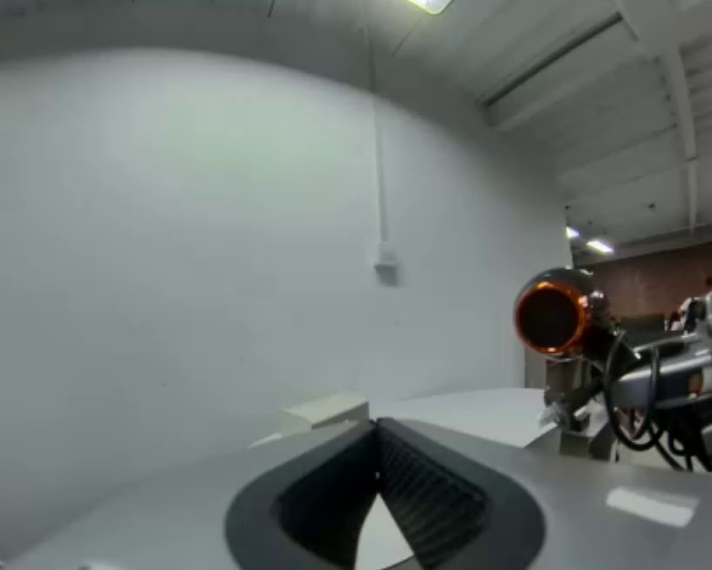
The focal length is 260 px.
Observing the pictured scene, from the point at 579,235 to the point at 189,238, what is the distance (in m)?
4.42

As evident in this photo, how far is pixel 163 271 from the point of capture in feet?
2.21

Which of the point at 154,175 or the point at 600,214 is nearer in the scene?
the point at 154,175

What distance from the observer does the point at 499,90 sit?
4.634 ft

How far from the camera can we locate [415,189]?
3.634 ft

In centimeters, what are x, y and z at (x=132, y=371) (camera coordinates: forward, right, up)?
(59.3, -62.9, -23.6)

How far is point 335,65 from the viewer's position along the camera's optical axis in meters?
1.04

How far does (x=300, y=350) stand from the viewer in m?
0.81

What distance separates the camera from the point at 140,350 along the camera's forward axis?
2.017 feet

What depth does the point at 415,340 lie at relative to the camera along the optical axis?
990mm

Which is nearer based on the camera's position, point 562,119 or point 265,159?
point 265,159

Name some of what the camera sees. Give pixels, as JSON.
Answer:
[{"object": "dryer", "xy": [553, 312]}]

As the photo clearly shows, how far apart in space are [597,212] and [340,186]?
11.975 ft

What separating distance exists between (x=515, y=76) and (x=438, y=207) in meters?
1.20

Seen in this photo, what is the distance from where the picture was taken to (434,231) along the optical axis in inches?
43.93

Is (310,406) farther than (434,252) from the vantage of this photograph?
No

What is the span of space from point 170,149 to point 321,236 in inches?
23.38

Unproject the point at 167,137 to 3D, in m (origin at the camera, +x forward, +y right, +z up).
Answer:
(0.721, -0.634, 0.501)
